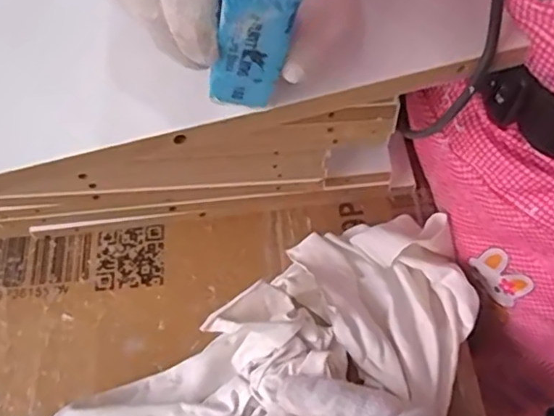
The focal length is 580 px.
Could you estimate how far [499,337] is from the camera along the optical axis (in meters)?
0.410

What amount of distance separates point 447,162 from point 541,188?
2.33 inches

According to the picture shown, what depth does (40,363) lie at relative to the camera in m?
0.386

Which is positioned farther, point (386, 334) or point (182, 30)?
point (386, 334)

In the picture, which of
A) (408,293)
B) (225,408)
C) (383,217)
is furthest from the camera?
(383,217)

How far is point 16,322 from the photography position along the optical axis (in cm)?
40.5

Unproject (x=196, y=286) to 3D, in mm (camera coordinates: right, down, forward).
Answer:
(-57, 56, 410)

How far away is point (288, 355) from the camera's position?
0.354 m

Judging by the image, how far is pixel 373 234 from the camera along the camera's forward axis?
39.9 cm

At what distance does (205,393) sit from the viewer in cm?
36.1

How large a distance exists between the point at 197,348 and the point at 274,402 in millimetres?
75

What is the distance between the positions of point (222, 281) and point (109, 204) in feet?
0.316

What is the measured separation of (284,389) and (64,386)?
0.503ft

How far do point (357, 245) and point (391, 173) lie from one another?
5.6 cm

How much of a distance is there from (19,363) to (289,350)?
0.619 feet

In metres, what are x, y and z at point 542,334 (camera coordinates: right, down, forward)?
(0.169, 0.081, 0.374)

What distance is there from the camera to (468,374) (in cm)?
36.9

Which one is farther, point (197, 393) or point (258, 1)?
point (197, 393)

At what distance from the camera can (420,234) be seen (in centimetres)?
38.4

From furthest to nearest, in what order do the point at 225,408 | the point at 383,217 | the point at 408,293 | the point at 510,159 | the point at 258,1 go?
the point at 383,217 > the point at 408,293 > the point at 225,408 > the point at 510,159 > the point at 258,1

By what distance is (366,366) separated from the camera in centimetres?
35.2

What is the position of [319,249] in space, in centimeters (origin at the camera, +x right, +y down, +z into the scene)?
(2.9, 3.0, 40.8)
